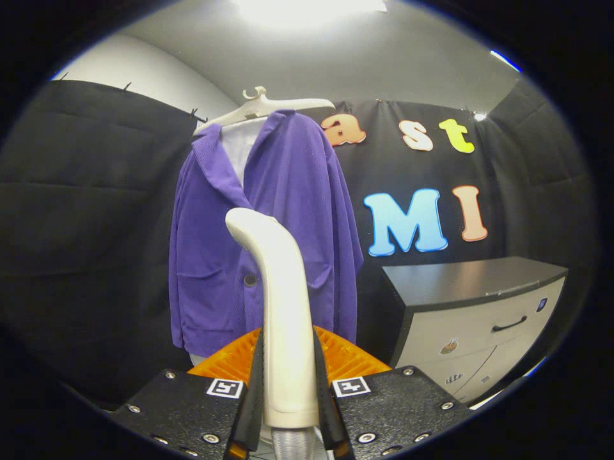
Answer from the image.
Input: Camera distance of the point at [203, 158]? Use cm. Round it. Just the number.
Output: 35
Input: From the camera's point of view, is the point at [354, 170] more than 40 centimetres away? Yes or no?
Output: Yes.
Input: Determine whether the purple jacket @ [285, 188] or the point at [156, 321] is closer to the camera.
Output: purple jacket @ [285, 188]
Input: How distant is the purple jacket @ [285, 188] from the point at [203, 158]? Use cm. Round it. Just the number.
Output: 18
Input: The point at [203, 89] — depth? Use cm. Round it. Just the number.
Output: 172
